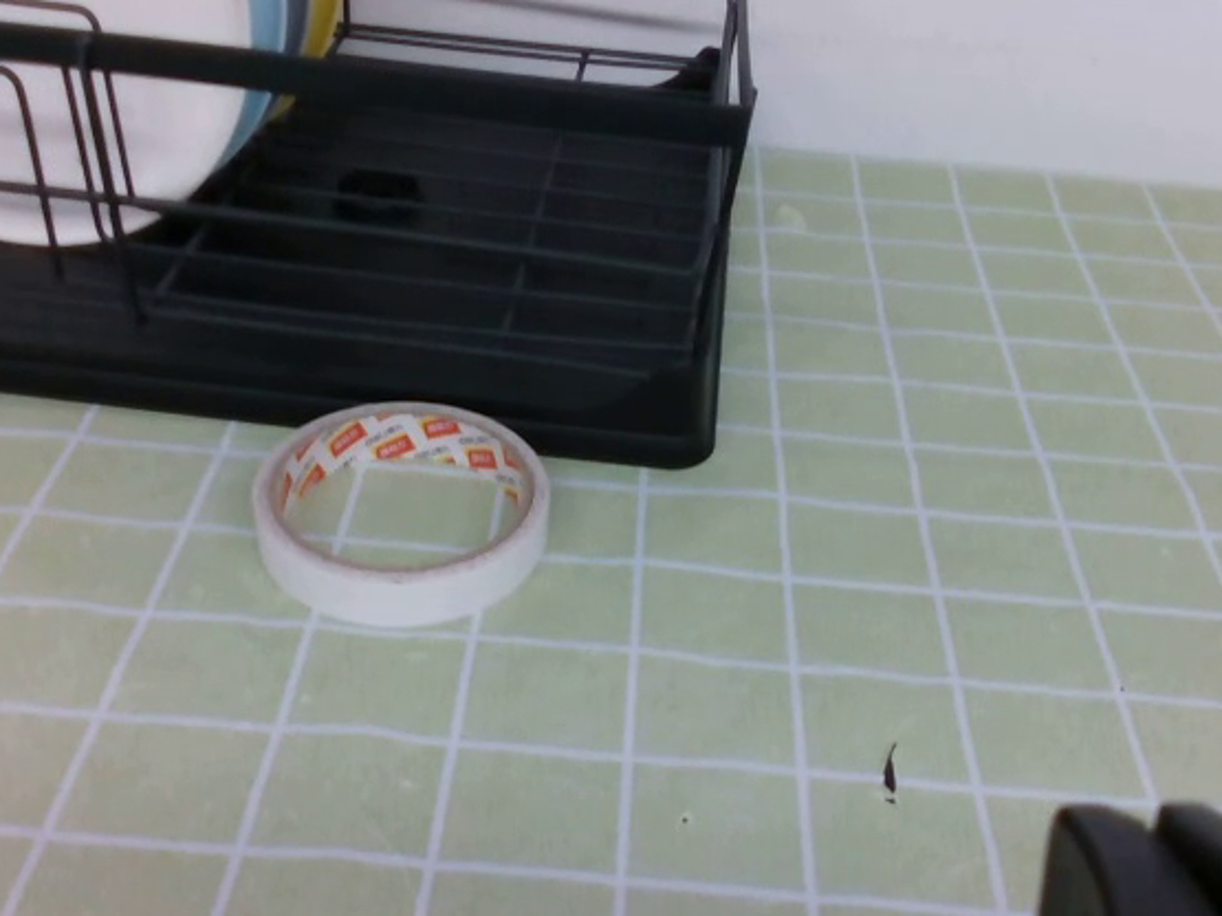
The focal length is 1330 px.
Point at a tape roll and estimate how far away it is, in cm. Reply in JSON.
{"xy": [386, 597], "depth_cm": 39.4}
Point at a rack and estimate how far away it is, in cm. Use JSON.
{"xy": [489, 241], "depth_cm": 53.5}
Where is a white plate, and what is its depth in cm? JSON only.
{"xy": [181, 124], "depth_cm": 49.8}
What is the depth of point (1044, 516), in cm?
46.9
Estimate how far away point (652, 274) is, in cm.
50.8
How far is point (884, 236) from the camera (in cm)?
59.4
